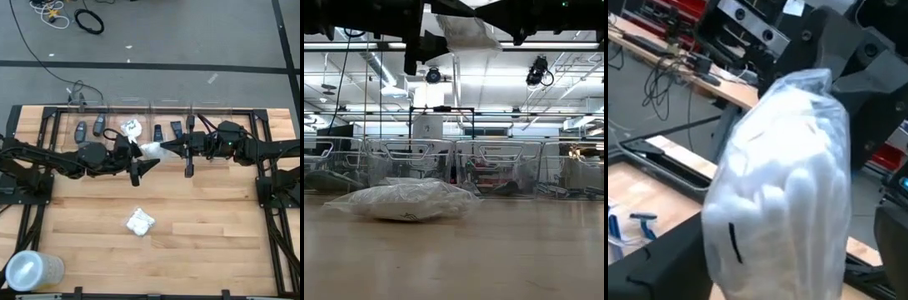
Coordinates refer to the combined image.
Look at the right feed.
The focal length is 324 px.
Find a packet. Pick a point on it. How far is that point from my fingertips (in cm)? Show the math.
Where the fingertips would meet: pixel (800, 223), depth ~ 11.0 cm
Packet: pixel (784, 224), depth ~ 7.0 cm
Forward = object depth - fingertip depth = 7.0 - 11.0 = -4.0 cm
Right of the fingertips ~ -0.7 cm
Down from the fingertips ~ -0.7 cm
Straight-line distance = sqrt(forward**2 + right**2 + down**2) = sqrt((-4.0)**2 + (-0.7)**2 + (-0.7)**2) = 4.1 cm
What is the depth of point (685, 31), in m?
2.552
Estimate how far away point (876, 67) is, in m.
0.151
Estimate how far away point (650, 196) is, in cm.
55.6
